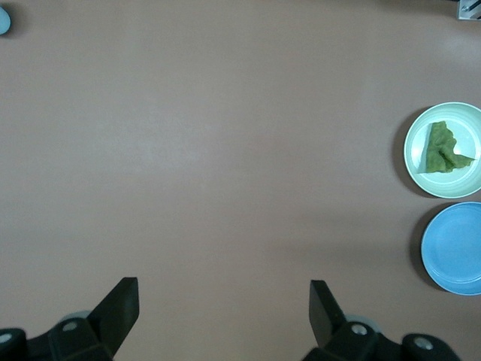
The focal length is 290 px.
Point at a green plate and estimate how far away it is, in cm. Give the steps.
Pixel: (461, 116)
Edges: (442, 104), (442, 197)
Size in the image = 197 - 104 = 93 px
Actual size ≈ 19.6 cm
Distance from the camera = focal length · actual size / size in the image = 290 · 19.6 / 93 = 61.1 cm
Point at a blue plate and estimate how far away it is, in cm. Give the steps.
Pixel: (452, 238)
Edges: (450, 206), (450, 291)
Size in the image = 291 - 206 = 85 px
Actual size ≈ 18.2 cm
Distance from the camera = focal length · actual size / size in the image = 290 · 18.2 / 85 = 62.1 cm
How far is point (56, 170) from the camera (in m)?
0.63
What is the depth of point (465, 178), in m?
0.62
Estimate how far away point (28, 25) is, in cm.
62.4
